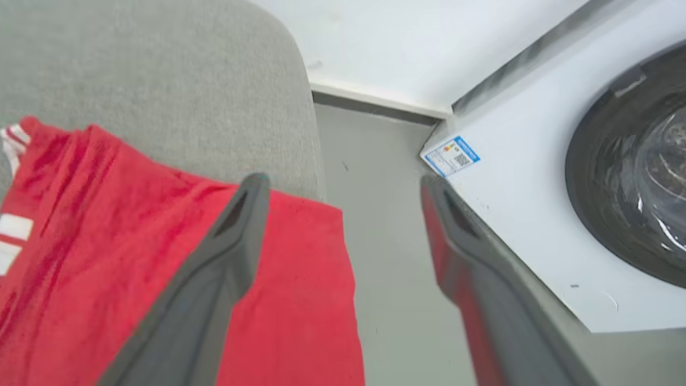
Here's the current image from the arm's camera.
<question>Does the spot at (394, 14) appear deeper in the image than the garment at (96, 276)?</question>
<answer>Yep</answer>
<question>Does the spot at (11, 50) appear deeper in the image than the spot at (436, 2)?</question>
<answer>Nope</answer>
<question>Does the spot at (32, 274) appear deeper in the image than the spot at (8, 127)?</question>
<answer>Nope</answer>
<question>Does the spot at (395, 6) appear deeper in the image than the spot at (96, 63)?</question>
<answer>Yep</answer>
